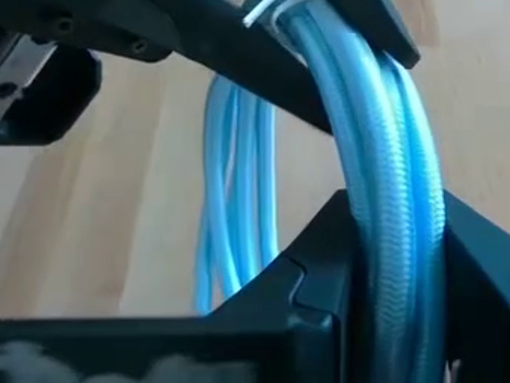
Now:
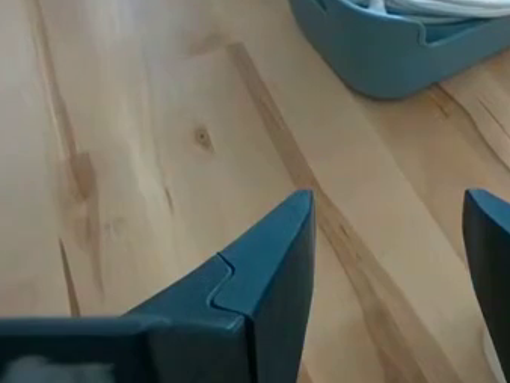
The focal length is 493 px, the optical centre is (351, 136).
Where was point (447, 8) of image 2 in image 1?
out of view
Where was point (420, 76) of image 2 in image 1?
out of view
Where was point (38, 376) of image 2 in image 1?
on the gripper
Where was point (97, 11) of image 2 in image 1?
out of view
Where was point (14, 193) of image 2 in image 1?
out of view
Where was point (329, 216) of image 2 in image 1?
out of view
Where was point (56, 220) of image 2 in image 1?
out of view
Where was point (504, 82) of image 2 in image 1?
out of view
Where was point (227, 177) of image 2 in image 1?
out of view
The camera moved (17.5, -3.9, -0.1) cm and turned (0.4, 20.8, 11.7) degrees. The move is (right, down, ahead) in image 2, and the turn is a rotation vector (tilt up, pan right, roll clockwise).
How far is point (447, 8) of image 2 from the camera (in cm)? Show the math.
Match in image 1: out of view, so can't triangulate
Depth by eye ~ 25.0 cm
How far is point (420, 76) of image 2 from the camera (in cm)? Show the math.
Match in image 1: out of view, so can't triangulate
Depth by eye ~ 28.2 cm
